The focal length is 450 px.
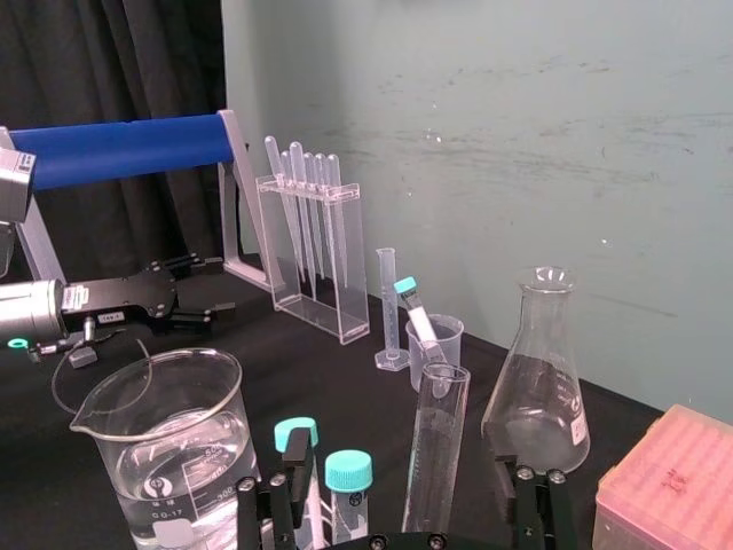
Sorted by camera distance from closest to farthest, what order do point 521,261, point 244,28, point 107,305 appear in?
point 107,305, point 521,261, point 244,28

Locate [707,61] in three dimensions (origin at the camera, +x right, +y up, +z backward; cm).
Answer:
(37.9, 24.9, -50.5)

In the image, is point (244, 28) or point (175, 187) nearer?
point (175, 187)

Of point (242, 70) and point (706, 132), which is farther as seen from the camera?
point (242, 70)

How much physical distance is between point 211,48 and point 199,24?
61 millimetres

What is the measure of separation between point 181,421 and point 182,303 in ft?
1.343

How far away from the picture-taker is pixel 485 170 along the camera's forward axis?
77.0 cm

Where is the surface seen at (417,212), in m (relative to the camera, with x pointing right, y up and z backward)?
(0.095, 0.142, -0.924)

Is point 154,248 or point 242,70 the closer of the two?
point 154,248

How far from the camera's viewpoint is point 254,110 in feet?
4.252

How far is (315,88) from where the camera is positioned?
41.52 inches

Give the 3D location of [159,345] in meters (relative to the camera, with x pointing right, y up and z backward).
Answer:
(-0.271, -0.081, -0.576)

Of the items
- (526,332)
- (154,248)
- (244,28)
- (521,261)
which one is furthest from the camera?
(244,28)

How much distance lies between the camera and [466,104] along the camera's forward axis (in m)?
0.758

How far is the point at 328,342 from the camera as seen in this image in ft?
1.827

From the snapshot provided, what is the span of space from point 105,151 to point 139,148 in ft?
0.131

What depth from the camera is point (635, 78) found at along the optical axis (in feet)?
1.844

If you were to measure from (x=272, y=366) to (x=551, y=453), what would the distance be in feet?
1.010

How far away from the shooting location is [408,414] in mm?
427

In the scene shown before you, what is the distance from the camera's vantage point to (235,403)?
27.8cm

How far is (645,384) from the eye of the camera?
2.196ft

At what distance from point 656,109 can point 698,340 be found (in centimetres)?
30.7
